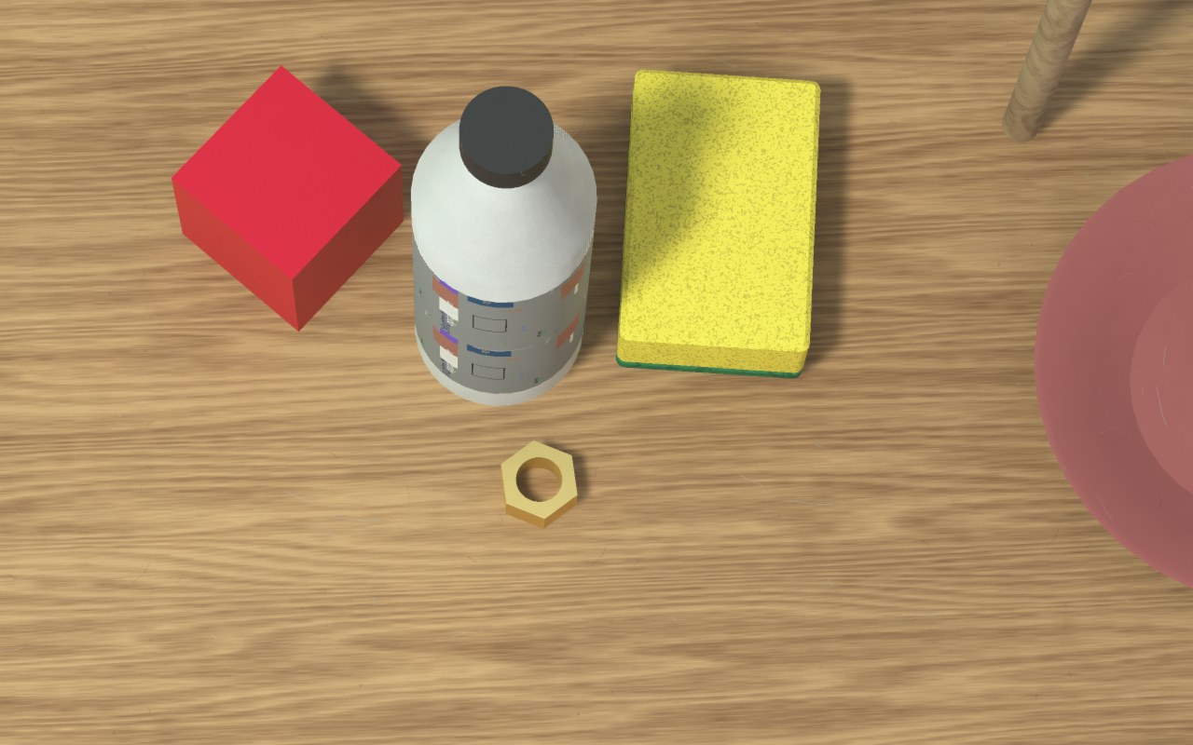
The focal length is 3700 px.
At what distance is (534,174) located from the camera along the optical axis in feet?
3.854

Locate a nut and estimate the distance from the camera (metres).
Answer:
(537, 460), 1.330 metres

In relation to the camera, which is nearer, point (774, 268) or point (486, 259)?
point (486, 259)

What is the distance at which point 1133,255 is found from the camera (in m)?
1.359

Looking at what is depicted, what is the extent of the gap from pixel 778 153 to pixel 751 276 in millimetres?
49

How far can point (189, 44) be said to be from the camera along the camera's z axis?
54.53 inches

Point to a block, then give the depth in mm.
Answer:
(289, 197), 1306 mm

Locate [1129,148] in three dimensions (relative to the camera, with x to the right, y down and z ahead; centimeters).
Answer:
(20.0, -8.4, 138.6)

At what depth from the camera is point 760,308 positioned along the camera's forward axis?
4.346 ft

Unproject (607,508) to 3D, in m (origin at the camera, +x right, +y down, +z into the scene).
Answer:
(0.004, 0.049, 1.335)

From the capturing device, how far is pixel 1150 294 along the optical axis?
136.2 cm

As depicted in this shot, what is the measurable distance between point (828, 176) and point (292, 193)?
0.207 metres

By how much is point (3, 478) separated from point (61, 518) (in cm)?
2.6

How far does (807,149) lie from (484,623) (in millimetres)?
208

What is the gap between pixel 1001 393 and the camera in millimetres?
1355

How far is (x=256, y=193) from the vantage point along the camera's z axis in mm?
1306

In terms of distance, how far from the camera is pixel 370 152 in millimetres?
1313

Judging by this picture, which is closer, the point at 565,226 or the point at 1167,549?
the point at 565,226

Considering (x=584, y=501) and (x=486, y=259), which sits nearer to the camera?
(x=486, y=259)
